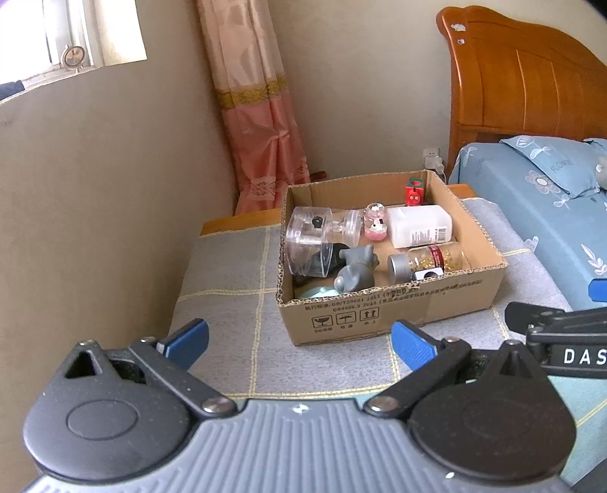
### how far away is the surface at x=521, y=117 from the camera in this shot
~84.5 centimetres

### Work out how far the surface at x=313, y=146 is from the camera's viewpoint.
~119.7 centimetres

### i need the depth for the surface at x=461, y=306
~27.9 centimetres

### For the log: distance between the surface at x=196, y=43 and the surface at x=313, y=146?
~69.6 centimetres

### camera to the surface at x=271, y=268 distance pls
~41.4 centimetres

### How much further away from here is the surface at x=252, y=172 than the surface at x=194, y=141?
~28.0 centimetres

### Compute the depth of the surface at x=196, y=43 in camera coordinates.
~62.5 centimetres

